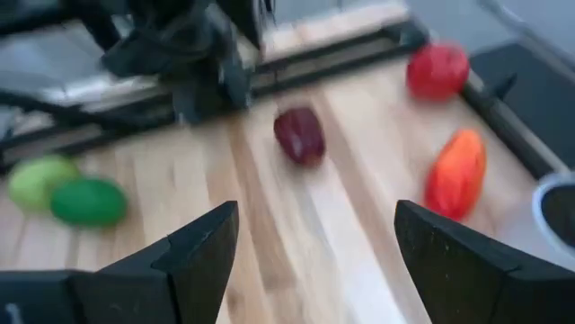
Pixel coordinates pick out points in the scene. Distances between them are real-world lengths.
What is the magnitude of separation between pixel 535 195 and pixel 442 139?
0.147 metres

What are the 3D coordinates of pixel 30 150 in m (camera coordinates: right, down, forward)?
(-0.421, -0.020, 0.468)

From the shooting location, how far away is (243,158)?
42.9cm

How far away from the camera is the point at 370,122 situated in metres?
0.440

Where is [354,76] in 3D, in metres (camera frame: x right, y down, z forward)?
(0.107, -0.146, 0.495)

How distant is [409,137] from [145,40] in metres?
0.347

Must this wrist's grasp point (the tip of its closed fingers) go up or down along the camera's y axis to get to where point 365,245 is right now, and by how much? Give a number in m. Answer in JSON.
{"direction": "down", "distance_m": 0.078}

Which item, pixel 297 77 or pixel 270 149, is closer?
pixel 270 149

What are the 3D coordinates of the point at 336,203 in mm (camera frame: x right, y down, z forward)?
(58, 52, 377)

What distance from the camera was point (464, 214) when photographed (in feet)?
1.062

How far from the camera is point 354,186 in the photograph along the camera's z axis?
38.7 centimetres

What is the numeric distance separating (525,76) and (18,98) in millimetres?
719

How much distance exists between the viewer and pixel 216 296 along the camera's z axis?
8.6cm

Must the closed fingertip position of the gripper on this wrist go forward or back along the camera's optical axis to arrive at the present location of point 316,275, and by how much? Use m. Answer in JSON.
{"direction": "forward", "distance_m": 0.224}

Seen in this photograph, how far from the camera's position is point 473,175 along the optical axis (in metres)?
0.322

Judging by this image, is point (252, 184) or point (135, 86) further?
point (135, 86)

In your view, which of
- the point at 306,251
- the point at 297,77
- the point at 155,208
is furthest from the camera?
the point at 297,77

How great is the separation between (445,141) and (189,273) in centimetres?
42.0

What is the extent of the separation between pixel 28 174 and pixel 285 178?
331 mm

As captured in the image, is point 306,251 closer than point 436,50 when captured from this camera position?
Yes

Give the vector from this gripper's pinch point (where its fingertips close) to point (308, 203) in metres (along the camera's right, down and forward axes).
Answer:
(0.012, 0.034, 0.272)

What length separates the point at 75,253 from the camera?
376 millimetres

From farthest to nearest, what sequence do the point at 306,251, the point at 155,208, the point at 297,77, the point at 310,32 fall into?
the point at 310,32
the point at 297,77
the point at 155,208
the point at 306,251

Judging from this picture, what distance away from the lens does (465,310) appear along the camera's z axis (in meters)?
0.069

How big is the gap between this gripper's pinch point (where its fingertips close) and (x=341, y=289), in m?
0.250

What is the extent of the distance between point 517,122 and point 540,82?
9.6 cm

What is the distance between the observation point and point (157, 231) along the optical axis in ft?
1.251
